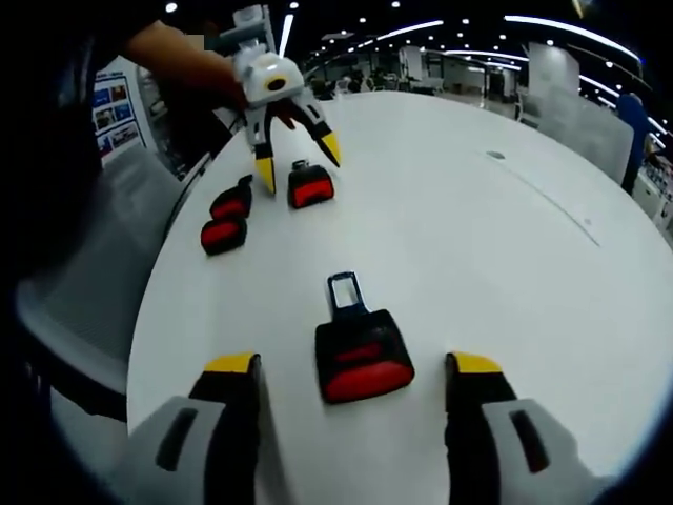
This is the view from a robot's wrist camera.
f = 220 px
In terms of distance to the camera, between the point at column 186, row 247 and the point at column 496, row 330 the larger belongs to the point at column 186, row 247.
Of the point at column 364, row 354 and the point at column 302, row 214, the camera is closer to the point at column 364, row 354.
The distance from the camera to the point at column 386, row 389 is ten centimetres.
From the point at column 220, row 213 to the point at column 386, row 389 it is twenty-five centimetres.
